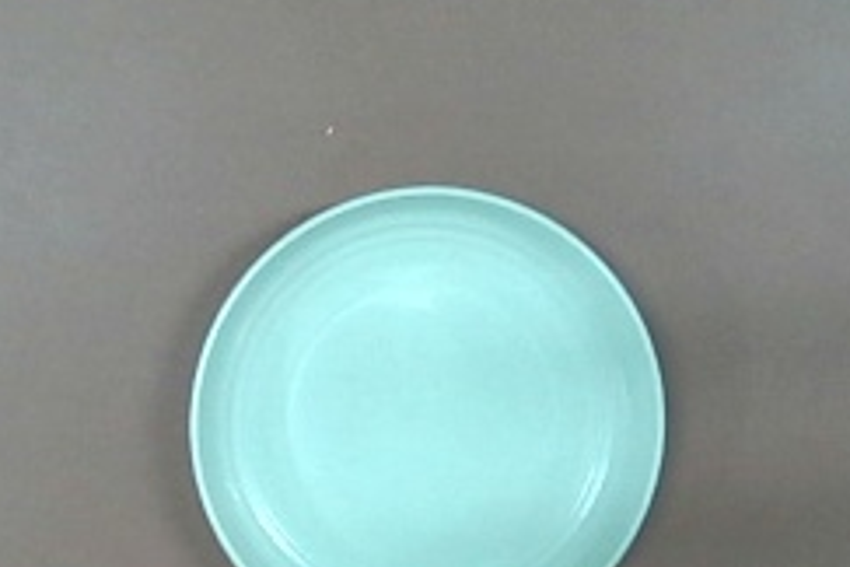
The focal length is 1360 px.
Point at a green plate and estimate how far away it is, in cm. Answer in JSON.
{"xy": [428, 400], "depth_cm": 54.0}
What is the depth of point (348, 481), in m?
0.543
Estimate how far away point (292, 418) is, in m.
0.538
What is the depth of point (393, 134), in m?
0.524
